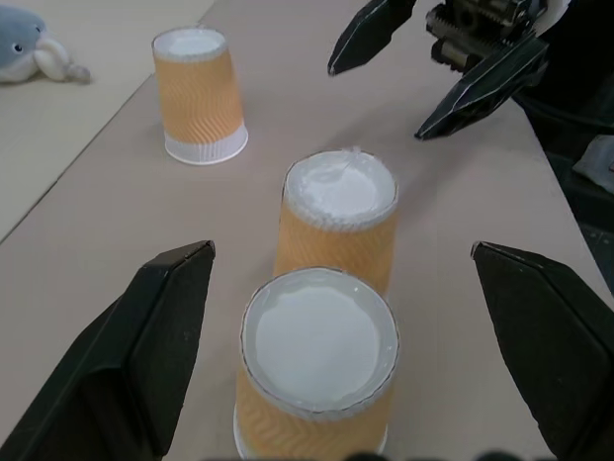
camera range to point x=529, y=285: 8 centimeters.
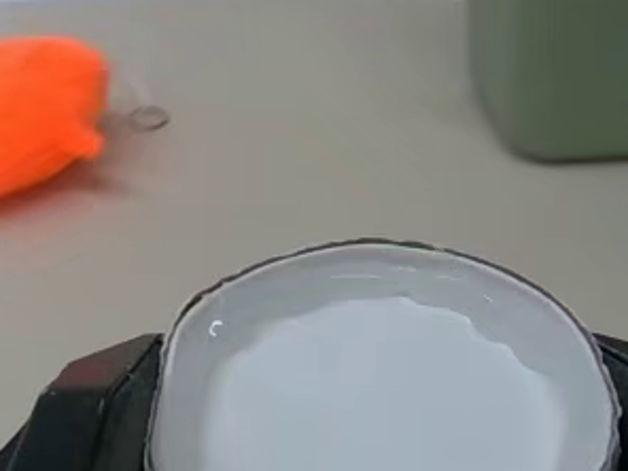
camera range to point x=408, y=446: 8 centimeters.
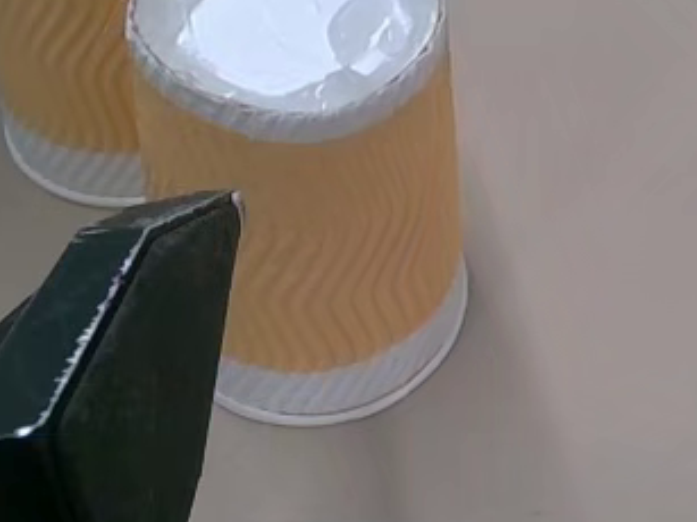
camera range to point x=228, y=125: 15 centimeters.
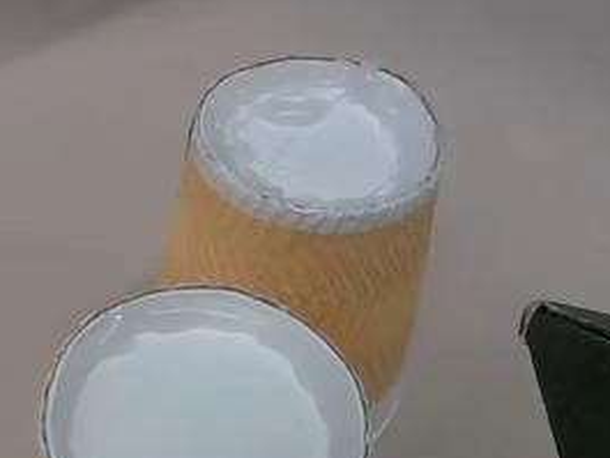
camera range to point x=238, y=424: 14 centimeters.
